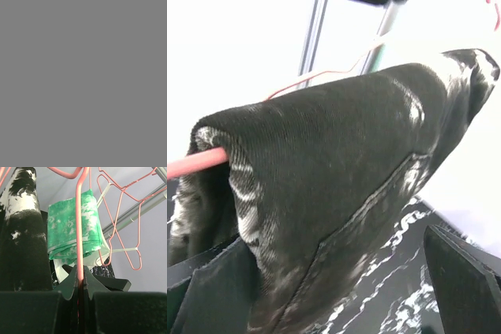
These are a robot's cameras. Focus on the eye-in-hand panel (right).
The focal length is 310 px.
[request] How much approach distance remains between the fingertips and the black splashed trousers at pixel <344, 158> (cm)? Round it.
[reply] The black splashed trousers at pixel <344, 158>: 1 cm.
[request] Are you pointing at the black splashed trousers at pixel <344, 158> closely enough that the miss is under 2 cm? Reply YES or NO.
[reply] NO
